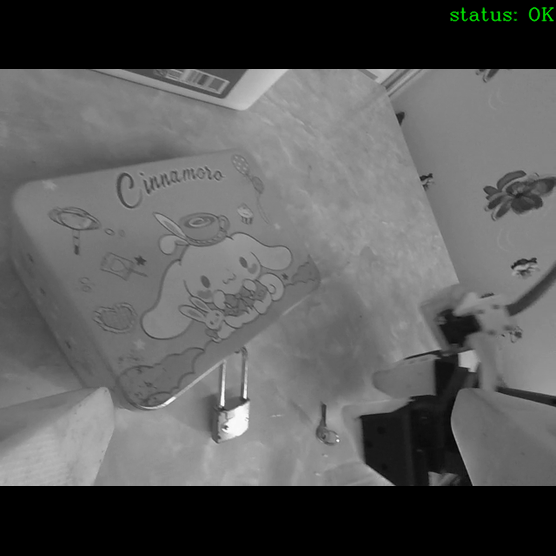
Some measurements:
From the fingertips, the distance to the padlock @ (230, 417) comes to 176 millimeters.
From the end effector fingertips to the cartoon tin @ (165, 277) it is 122 millimeters.
